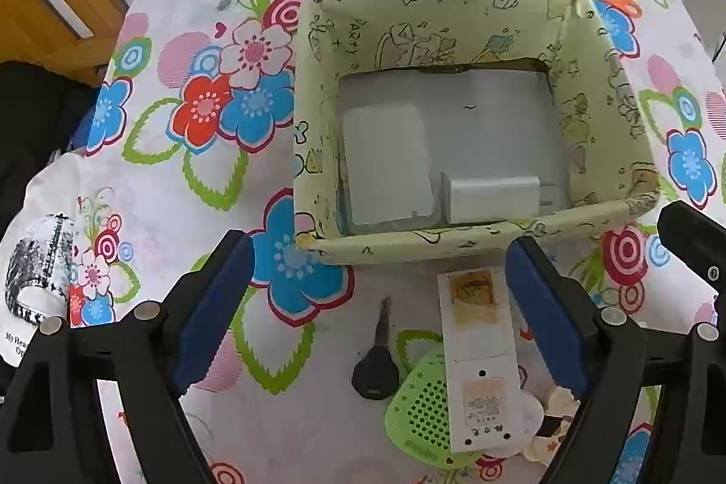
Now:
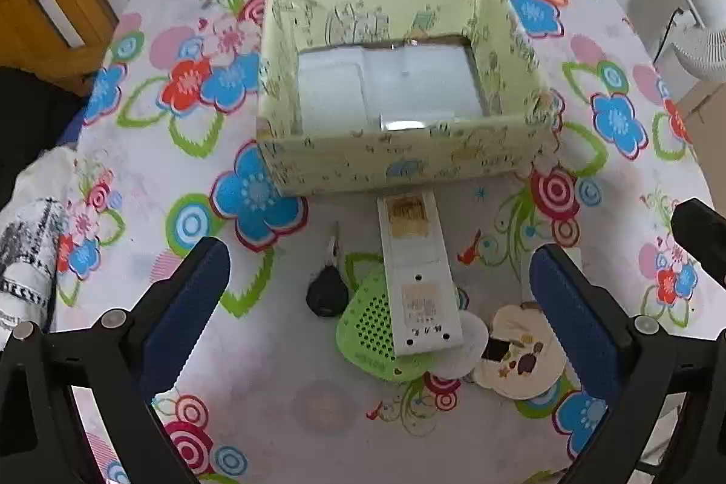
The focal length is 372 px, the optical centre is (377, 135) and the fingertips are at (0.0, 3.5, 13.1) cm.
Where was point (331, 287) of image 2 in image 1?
[381, 374]
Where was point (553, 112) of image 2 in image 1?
[656, 194]
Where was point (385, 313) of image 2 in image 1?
[441, 401]
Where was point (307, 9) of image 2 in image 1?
[353, 29]
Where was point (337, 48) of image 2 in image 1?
[388, 72]
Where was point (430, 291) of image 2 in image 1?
[494, 389]
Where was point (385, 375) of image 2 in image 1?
[436, 463]
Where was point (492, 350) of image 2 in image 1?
[545, 427]
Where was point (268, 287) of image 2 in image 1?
[308, 365]
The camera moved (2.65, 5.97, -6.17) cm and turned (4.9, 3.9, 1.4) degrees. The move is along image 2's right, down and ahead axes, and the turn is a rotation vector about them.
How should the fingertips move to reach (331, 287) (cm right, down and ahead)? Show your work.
Same point in image 1: (381, 374)
Lens distortion: too large to triangulate
Estimated depth ≈ 26.0 cm
Right of the camera ≈ -3.5 cm
Down from the camera ≈ 11.3 cm
From the fingertips = (right, down, depth) − fingertips = (-3.5, 11.3, 26.0) − (0.0, 3.5, 13.1) = (-3.5, 7.8, 12.9) cm
Between the fingers? no
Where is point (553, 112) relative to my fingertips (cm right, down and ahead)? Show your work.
Same point in image 1: (656, 194)
Lens distortion: too large to triangulate
Estimated depth ≈ 23.0 cm
Right of the camera ≈ 11.8 cm
Down from the camera ≈ -1.5 cm
From the fingertips = (right, down, depth) − fingertips = (11.8, -1.5, 23.0) − (0.0, 3.5, 13.1) = (11.8, -5.0, 9.9) cm
Between the fingers? no
